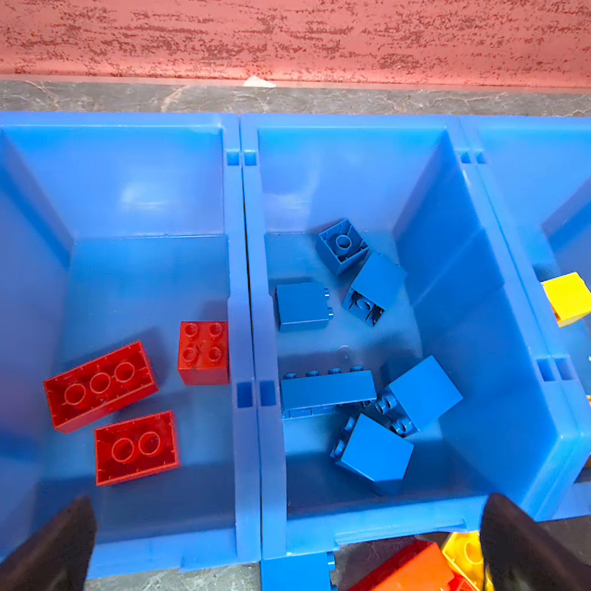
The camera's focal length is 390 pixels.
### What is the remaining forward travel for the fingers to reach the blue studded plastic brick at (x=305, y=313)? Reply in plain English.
Looking down the gripper's axis, the fingertips are behind the blue studded plastic brick at (x=305, y=313) by 19.9 cm.

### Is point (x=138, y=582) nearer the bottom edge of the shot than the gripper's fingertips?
Yes.

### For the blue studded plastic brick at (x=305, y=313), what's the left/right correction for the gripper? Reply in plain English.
Laterally, the blue studded plastic brick at (x=305, y=313) lies away from the gripper tips by 1.4 cm to the right.

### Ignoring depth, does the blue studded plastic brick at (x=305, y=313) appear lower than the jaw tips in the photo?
No.

